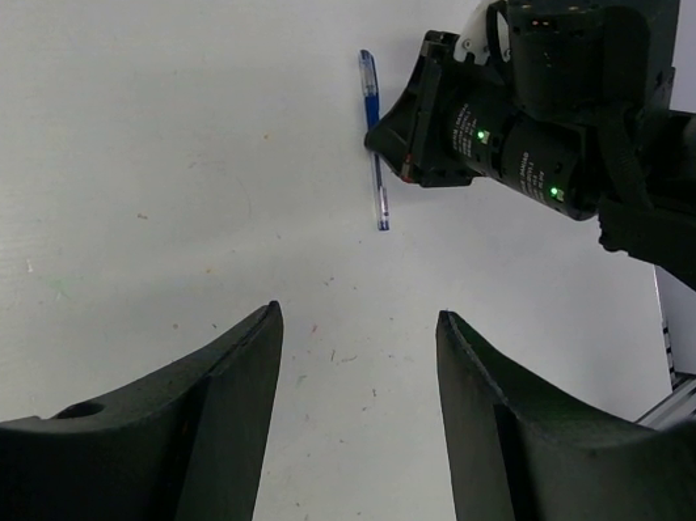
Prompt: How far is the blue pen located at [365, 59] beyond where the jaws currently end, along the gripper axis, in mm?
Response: 327 millimeters

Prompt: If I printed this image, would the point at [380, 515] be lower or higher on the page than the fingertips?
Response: Lower

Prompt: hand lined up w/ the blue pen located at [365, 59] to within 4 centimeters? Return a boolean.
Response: False

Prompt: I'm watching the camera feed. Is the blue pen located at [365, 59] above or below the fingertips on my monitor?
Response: Above

